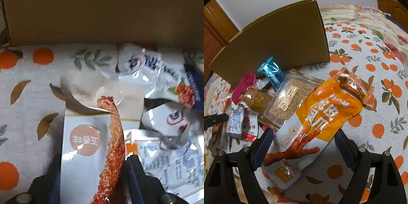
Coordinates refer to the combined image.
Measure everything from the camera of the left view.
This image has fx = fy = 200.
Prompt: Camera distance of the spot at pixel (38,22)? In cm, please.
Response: I'd estimate 14.2 cm.

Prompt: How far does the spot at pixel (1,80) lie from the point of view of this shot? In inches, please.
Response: It's roughly 5.9 in from the lens.

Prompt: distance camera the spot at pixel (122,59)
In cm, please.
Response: Roughly 18.0 cm.

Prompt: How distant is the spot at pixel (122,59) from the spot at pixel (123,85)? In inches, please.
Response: Roughly 1.8 in in a straight line.

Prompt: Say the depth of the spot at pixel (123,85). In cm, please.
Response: Its depth is about 14.3 cm.

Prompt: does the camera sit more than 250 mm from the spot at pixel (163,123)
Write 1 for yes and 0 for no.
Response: 0

